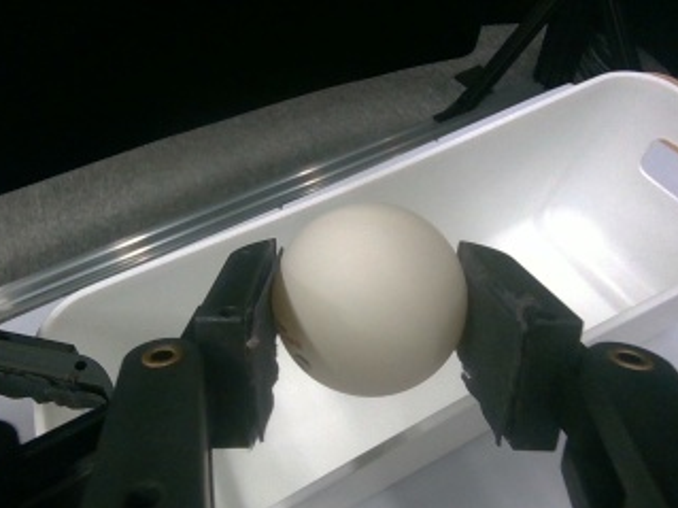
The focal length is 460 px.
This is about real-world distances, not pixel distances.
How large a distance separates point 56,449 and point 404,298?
0.05 meters

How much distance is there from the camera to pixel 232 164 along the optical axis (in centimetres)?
120.9

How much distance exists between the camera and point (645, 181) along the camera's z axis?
0.23 m

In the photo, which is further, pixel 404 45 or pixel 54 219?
pixel 404 45

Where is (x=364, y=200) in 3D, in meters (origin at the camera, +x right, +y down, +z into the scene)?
(0.011, -0.023, 0.197)

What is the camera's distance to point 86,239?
1098mm

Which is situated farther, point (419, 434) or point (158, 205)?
point (158, 205)

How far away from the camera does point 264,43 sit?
1132 mm

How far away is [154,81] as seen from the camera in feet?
3.54

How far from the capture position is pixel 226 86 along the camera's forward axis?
116.6cm

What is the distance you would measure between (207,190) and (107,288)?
3.430ft

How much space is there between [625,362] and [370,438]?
0.566 feet

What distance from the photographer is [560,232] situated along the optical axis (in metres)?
0.28

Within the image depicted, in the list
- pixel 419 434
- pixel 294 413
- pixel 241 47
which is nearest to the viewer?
pixel 419 434

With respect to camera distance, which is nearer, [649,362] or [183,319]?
[649,362]

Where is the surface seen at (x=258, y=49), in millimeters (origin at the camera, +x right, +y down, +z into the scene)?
(-201, -507, 1136)

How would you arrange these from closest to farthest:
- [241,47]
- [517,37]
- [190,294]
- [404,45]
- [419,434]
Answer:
[419,434] → [190,294] → [241,47] → [517,37] → [404,45]

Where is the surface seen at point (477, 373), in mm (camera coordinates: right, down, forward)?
(25, 22, 85)

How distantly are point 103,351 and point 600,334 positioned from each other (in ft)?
0.59

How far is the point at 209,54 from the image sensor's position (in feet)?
3.58

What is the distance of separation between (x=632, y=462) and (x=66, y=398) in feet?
0.45

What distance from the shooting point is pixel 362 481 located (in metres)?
0.15

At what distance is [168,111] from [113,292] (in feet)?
3.64
